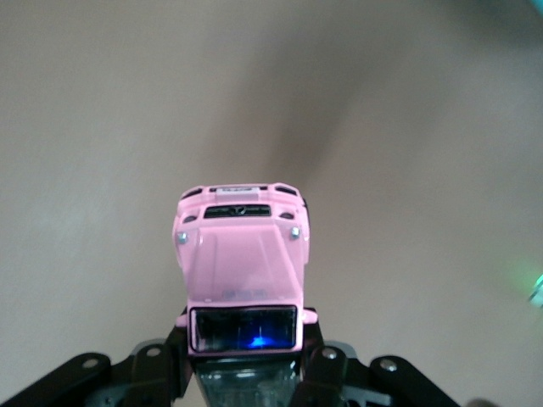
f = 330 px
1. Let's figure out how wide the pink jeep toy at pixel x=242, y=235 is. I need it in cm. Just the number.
4.5
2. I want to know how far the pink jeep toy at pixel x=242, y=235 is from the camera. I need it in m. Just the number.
0.118
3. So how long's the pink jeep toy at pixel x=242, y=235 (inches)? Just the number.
2.6
